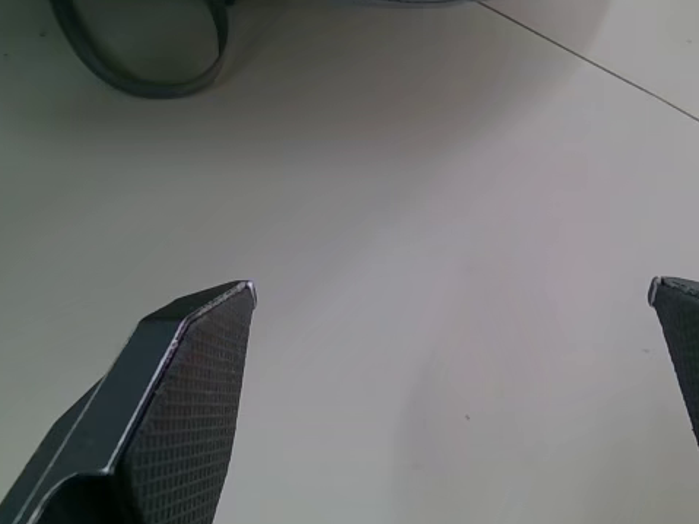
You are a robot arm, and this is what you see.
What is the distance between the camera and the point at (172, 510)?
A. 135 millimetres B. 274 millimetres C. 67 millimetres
C
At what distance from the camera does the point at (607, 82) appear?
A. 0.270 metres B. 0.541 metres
A
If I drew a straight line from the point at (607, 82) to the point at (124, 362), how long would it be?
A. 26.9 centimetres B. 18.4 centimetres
A
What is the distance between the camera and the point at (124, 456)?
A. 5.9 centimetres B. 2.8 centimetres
A
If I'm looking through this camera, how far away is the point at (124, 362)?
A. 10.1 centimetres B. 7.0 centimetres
B
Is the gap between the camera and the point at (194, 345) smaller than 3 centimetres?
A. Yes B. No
B
